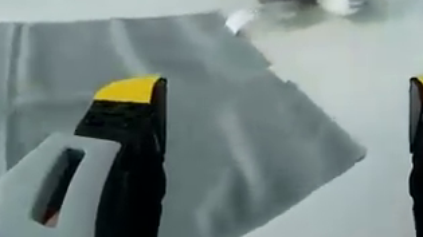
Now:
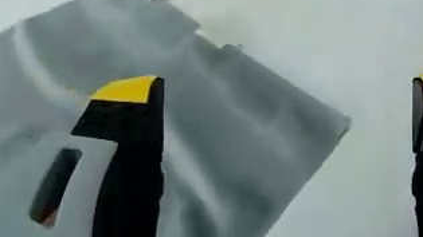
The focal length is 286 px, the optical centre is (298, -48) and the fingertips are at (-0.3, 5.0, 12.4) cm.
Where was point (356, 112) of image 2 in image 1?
[374, 146]
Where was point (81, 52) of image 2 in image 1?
[174, 59]
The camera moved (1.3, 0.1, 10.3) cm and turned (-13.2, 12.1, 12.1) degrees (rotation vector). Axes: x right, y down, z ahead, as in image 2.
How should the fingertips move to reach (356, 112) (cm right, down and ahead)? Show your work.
Same point in image 1: (374, 146)
Lens distortion: too large to triangulate
Depth by eye ≈ 21.9 cm
Right of the camera ≈ 5.1 cm
Down from the camera ≈ 14.1 cm
From the fingertips = (right, down, depth) - fingertips = (5.1, 14.1, 21.9) - (-0.3, 5.0, 12.4) = (5.4, 9.1, 9.5) cm
Would closing now pinch that exact spot? no
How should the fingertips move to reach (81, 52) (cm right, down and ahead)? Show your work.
Same point in image 1: (174, 59)
Lens distortion: too large to triangulate
Depth by eye ≈ 21.6 cm
Right of the camera ≈ -22.3 cm
Down from the camera ≈ 10.4 cm
From the fingertips = (right, down, depth) - fingertips = (-22.3, 10.4, 21.6) - (-0.3, 5.0, 12.4) = (-22.0, 5.4, 9.2) cm
Would closing now pinch that exact spot? no
